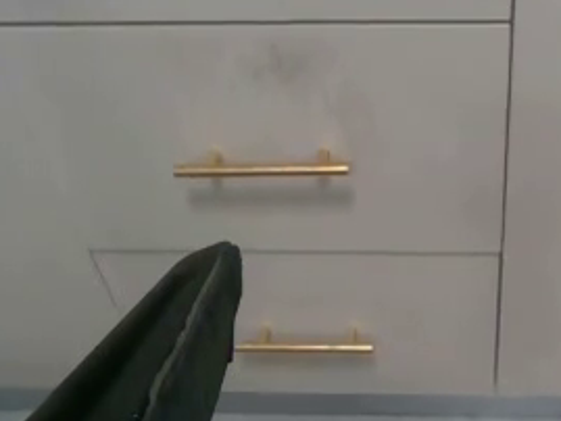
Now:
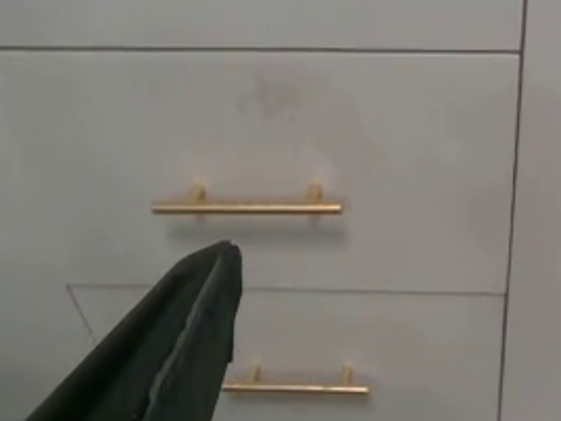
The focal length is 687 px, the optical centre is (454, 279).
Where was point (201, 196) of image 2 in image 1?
[218, 161]
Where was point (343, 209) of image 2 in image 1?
[349, 171]
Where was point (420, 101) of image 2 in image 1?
[420, 68]
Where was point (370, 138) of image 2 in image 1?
[374, 105]
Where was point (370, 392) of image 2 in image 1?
[375, 351]
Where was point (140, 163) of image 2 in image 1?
[162, 131]
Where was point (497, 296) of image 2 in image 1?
[493, 256]
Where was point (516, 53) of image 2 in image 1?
[506, 22]
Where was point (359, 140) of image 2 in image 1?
[364, 107]
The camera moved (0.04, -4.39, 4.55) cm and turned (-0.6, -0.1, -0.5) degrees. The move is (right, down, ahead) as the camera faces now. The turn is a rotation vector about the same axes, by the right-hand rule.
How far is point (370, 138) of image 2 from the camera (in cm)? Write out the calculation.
Same point in image 1: (374, 105)
Lens distortion: small
With the camera's turn undone = (374, 105) rotated by (0.6, 0.1, 0.5) degrees = (377, 97)
Shift in y = 97 - 138 = -41 px
Pixels from centre = 97 - 279 = -182 px
Depth = (focal length * move down - pixels from centre * move ahead) / shift = (687 * (-4.39) - (-182) * 4.55) / (-41) = (-3015.93 - (-828.1)) / (-41) = -2187.83 / (-41) = 53.4 cm
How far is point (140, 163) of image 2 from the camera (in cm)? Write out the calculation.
Same point in image 1: (162, 131)
Lens distortion: small
With the camera's turn undone = (162, 131) rotated by (0.6, 0.1, 0.5) degrees = (164, 121)
Shift in y = 121 - 163 = -42 px
Pixels from centre = 121 - 279 = -158 px
Depth = (focal length * move down - pixels from centre * move ahead) / shift = (687 * (-4.39) - (-158) * 4.55) / (-42) = (-3015.93 - (-718.9)) / (-42) = -2297.03 / (-42) = 54.7 cm
